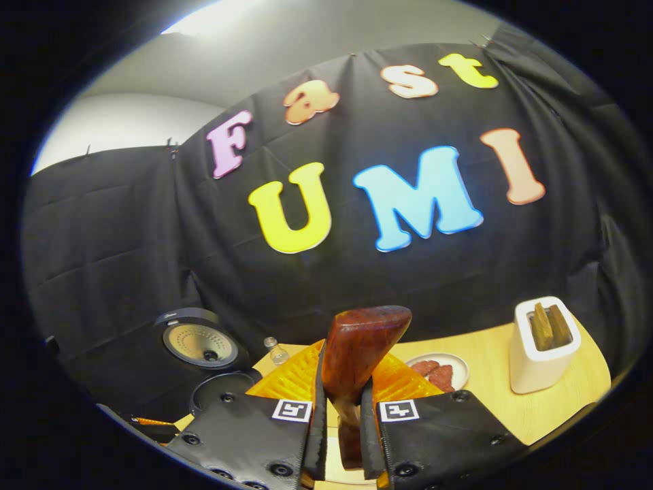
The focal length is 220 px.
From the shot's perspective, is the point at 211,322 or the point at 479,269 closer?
the point at 211,322

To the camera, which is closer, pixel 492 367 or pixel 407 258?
pixel 492 367

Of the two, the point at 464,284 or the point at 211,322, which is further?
the point at 464,284

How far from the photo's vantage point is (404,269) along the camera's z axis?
28.25 inches

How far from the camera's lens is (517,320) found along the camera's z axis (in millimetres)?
320

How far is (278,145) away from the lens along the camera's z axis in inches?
31.07

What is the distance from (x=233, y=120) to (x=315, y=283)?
98.4 centimetres

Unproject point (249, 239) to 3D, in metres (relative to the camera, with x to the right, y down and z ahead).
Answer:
(-0.325, -0.029, 0.885)

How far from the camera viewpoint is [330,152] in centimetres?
72.8

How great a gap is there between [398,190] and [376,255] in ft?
0.864

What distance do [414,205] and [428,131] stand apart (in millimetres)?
322

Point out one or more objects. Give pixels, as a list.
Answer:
- white holder [543, 344]

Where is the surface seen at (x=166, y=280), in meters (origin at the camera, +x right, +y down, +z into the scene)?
(-0.826, 0.199, 0.878)

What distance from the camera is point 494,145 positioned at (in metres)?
0.530

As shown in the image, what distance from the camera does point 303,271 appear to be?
833 mm

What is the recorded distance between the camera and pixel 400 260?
717 millimetres

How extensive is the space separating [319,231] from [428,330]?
1.981 feet

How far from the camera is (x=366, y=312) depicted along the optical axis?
87 millimetres
